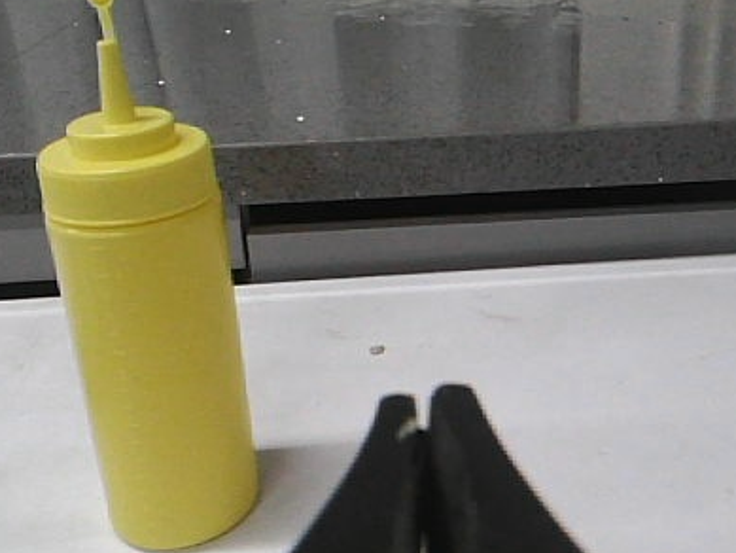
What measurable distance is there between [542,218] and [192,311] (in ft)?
1.030

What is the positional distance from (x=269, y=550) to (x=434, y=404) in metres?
0.309

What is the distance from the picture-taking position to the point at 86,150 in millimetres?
335

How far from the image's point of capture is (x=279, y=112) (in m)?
0.629

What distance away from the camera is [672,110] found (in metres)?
0.585

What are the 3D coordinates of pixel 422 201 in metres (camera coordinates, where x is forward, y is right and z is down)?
(0.614, 0.036, -0.049)

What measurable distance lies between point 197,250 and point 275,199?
9.29 inches

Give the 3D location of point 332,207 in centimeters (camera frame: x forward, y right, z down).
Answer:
(61.4, -2.4, -4.6)

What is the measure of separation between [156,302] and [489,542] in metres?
0.282

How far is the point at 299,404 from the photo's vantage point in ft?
1.612

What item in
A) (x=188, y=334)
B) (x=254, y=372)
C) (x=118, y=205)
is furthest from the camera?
(x=254, y=372)

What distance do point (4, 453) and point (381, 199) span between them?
26.9cm

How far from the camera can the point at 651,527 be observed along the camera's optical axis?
38.9cm

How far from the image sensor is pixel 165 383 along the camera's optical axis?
0.365 m

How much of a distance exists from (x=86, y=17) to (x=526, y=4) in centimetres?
46.5

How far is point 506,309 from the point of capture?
1.843ft

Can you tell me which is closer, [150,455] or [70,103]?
[150,455]

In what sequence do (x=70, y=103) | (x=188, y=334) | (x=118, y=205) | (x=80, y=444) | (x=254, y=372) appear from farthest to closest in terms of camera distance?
(x=70, y=103)
(x=254, y=372)
(x=80, y=444)
(x=188, y=334)
(x=118, y=205)

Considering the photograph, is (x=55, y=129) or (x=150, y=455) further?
(x=55, y=129)

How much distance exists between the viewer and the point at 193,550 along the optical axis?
40.1cm

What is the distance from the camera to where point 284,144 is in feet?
1.866

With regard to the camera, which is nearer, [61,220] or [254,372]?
[61,220]

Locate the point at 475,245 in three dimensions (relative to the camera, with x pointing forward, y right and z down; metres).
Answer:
(0.612, 0.071, -0.021)
